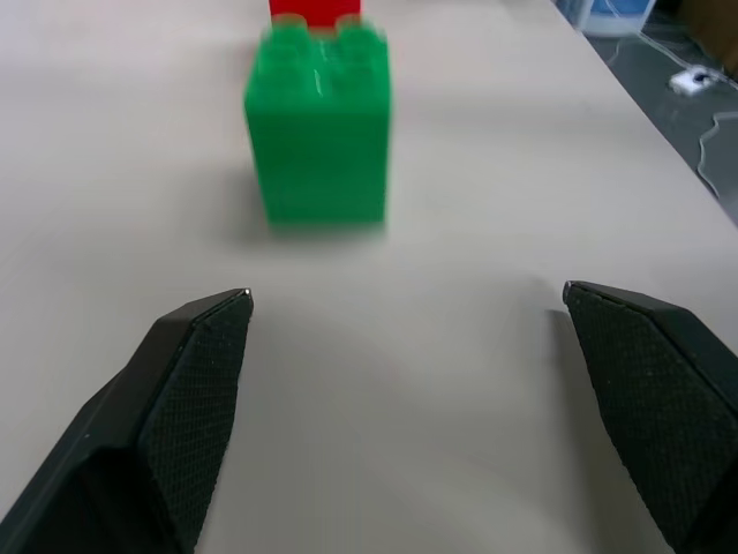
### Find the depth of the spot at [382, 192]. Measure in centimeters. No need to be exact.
11 centimeters

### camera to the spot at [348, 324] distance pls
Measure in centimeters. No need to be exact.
10 centimeters

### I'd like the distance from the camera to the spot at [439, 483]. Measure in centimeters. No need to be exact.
8 centimeters

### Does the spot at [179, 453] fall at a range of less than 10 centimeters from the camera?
yes

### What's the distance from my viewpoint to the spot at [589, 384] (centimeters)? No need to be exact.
9 centimeters

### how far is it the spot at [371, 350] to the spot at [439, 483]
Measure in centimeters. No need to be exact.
3 centimeters

